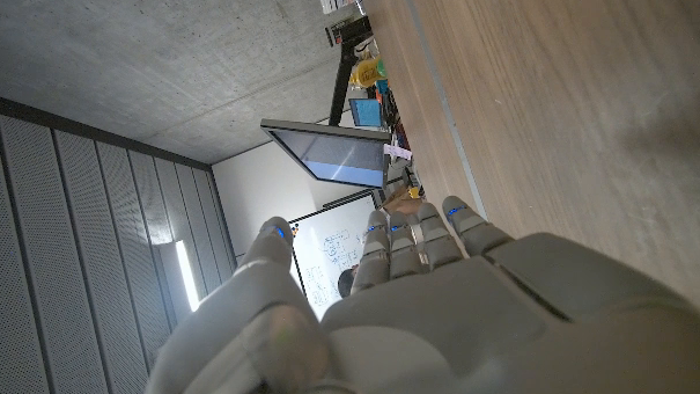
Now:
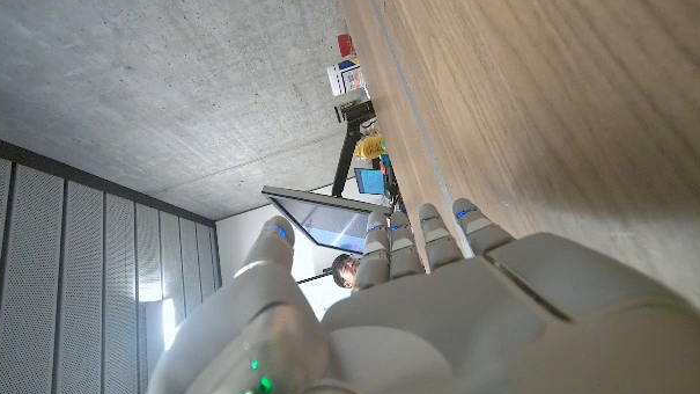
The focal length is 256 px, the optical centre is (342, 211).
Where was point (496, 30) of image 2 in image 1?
out of view
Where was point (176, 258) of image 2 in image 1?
[179, 204]
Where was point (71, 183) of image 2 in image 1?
[58, 132]
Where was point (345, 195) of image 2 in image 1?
[342, 125]
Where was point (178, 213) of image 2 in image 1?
[173, 159]
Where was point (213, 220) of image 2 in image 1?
[209, 164]
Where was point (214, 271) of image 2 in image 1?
[218, 215]
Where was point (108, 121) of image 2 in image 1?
[81, 59]
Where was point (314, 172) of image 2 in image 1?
[306, 106]
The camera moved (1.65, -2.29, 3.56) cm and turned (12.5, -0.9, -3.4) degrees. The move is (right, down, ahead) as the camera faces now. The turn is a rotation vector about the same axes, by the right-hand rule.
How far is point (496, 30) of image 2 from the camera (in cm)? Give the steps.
In image 1: out of view, so can't triangulate
Depth ≈ 14.8 cm
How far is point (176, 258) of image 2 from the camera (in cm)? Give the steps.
In image 1: (179, 204)
Lens distortion: small
Corrected for the turn = (179, 204) rotated by (-12.5, 0.9, 3.4) degrees = (181, 251)
Parallax in y = 251 - 258 = -7 px, too small to triangulate
Depth ≈ 194.9 cm
